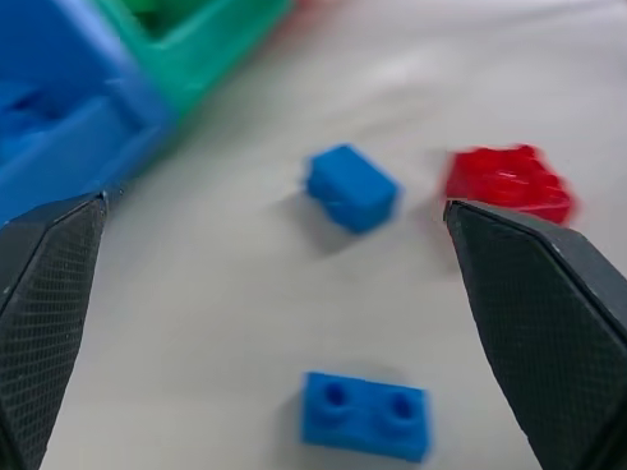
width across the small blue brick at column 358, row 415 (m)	0.017
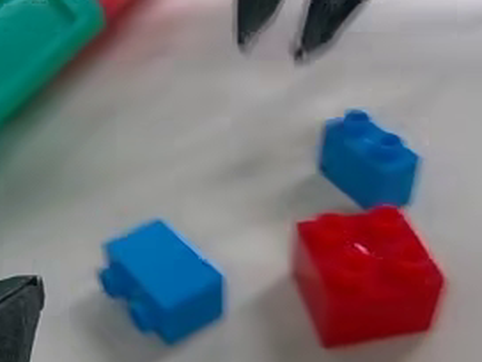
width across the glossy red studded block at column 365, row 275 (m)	0.038
